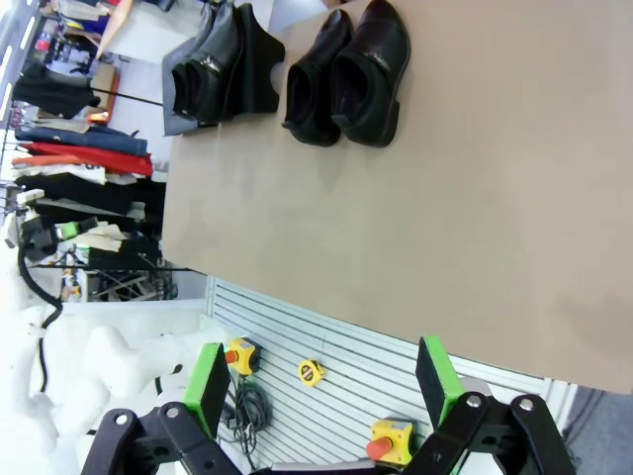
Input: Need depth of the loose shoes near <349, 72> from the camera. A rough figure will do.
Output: About 49 centimeters
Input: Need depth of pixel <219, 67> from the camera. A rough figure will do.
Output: About 63 centimeters
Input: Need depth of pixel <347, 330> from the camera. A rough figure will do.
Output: About 75 centimeters
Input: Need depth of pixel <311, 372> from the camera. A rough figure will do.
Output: About 80 centimeters
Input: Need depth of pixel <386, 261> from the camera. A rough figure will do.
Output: About 54 centimeters
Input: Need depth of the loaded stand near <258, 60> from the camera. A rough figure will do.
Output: About 66 centimeters
